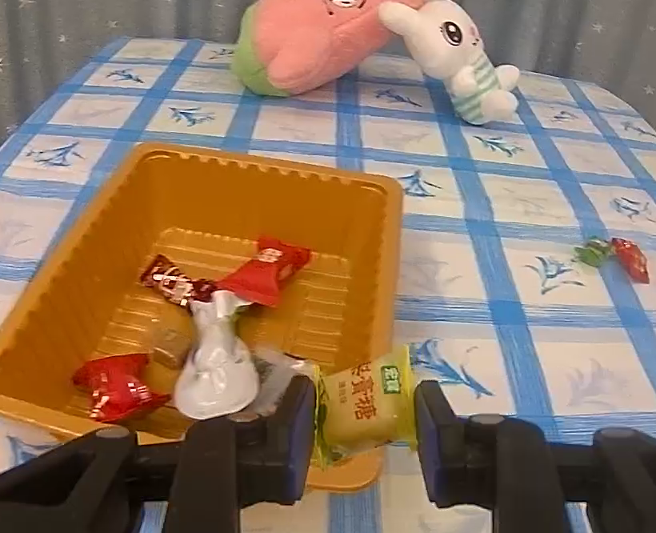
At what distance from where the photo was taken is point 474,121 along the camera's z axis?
0.683 metres

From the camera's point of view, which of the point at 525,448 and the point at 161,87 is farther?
the point at 161,87

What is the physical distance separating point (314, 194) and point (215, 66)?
0.401m

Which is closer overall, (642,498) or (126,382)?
(642,498)

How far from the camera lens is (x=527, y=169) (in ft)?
2.034

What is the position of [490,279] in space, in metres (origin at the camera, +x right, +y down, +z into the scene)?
(0.132, 0.011, 0.472)

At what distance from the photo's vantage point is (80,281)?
0.363 m

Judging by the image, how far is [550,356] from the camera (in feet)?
1.342

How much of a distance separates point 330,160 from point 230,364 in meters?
0.310

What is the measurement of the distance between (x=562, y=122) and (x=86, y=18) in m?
0.757

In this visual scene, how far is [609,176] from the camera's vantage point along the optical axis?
24.73 inches

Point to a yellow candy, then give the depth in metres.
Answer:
[365,411], 0.142 metres

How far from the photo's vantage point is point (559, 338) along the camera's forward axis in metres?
0.426

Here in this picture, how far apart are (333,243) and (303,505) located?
0.733ft

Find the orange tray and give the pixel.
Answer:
(257, 178)

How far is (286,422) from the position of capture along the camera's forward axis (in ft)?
0.359

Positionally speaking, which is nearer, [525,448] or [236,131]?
[525,448]

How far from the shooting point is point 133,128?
608 mm

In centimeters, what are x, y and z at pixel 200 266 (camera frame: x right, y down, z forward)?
(-9.8, 0.0, 45.1)
